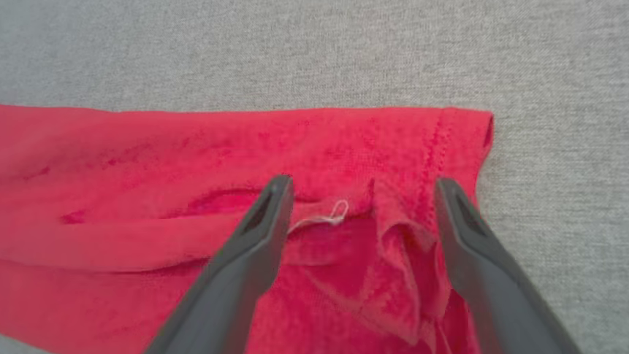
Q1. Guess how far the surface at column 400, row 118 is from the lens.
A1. Close to 13.8 cm.

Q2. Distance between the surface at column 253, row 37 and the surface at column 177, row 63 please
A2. It's about 5.0 cm.

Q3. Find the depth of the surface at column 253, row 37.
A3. 19.2 cm, roughly.

